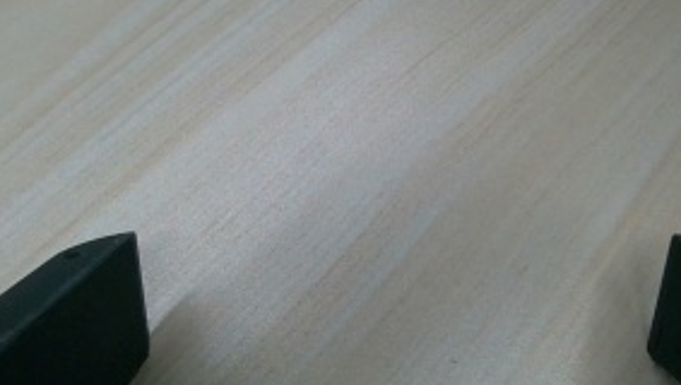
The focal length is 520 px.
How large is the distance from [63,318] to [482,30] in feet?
0.38

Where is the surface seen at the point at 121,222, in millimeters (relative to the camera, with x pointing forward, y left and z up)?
(111, 46, -6)

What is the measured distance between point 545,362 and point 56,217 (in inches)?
4.09

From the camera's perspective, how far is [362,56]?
0.434 ft

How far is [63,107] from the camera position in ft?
0.41

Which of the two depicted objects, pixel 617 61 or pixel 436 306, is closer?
pixel 436 306

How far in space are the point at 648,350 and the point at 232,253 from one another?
0.273 feet

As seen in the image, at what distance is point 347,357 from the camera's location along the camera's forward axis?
3.82 inches

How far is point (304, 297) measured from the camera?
0.337 ft

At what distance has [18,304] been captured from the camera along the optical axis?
0.06m

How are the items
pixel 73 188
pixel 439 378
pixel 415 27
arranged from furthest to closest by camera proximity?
1. pixel 415 27
2. pixel 73 188
3. pixel 439 378

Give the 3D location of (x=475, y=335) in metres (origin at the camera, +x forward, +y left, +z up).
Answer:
(0.098, -0.026, -0.027)

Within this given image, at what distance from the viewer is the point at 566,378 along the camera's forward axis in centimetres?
9.4

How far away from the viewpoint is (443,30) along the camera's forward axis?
0.14 m

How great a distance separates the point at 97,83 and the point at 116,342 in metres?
0.08

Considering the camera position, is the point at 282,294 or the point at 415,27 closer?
the point at 282,294

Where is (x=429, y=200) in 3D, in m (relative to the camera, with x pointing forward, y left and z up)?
(0.113, -0.019, -0.002)

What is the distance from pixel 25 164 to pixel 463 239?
0.323 ft

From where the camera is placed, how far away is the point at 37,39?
0.14 meters

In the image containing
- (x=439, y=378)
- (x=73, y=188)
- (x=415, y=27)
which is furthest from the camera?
(x=415, y=27)

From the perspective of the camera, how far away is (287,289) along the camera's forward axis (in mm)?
104

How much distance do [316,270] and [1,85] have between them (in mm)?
92
